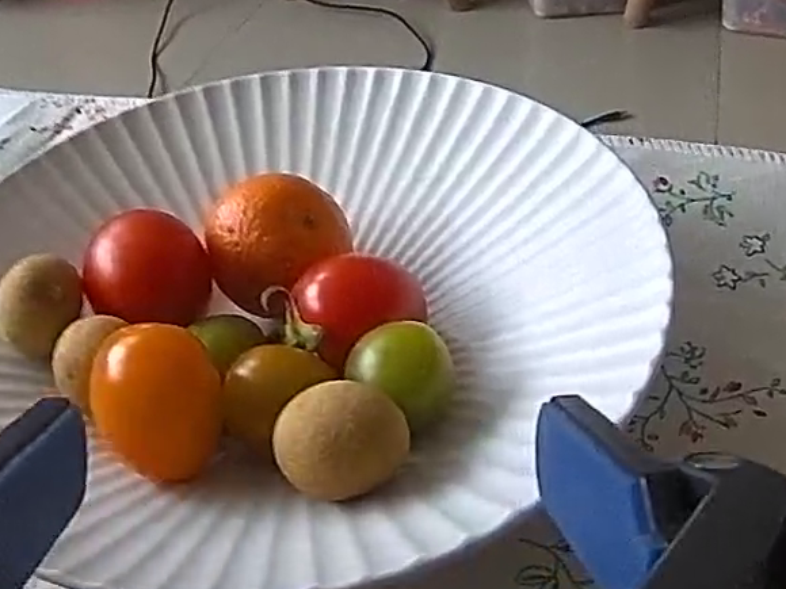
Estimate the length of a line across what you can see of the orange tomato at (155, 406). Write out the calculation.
True span ≈ 3.8 cm
Edges: (155, 325), (155, 482)
Span in the image = 482 - 325 = 157 px
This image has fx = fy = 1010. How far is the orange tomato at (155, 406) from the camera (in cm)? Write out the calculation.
Depth = focal length × true span / span in the image = 1010 × 3.8 / 157 = 24.4 cm
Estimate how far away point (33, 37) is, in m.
1.32
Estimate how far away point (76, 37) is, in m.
1.31
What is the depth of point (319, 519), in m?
0.21
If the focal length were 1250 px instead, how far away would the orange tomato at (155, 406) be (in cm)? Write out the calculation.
Depth = focal length × true span / span in the image = 1250 × 3.8 / 157 = 30.3 cm
